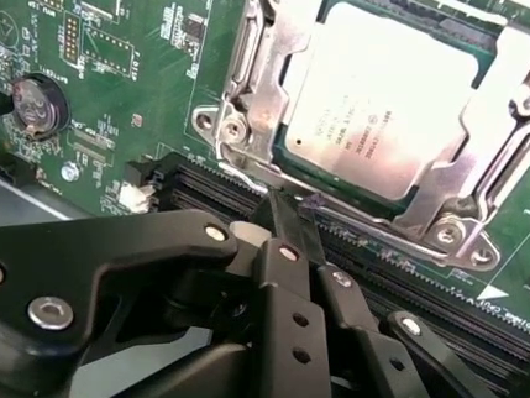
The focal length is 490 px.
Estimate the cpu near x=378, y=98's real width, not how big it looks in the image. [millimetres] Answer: 44 mm.
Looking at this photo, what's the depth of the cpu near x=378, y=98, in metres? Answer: 0.12 m.
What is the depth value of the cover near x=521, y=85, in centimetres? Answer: 11 cm.
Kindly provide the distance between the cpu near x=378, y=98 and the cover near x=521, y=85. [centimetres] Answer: 3 cm.
